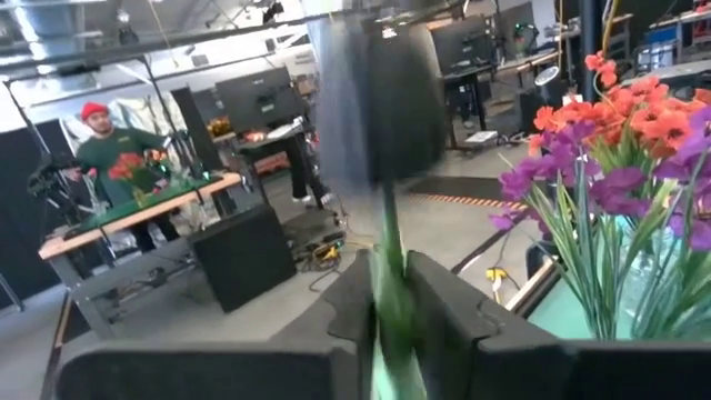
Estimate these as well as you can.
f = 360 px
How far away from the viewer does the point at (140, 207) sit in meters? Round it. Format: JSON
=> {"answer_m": 2.6}
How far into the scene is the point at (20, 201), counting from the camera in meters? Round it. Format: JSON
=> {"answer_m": 3.3}
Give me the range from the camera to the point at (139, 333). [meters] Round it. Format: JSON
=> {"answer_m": 2.7}
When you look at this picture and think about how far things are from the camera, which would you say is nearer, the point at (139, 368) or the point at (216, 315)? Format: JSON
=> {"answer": "point at (139, 368)"}
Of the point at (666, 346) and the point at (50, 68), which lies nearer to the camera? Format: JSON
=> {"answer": "point at (666, 346)"}
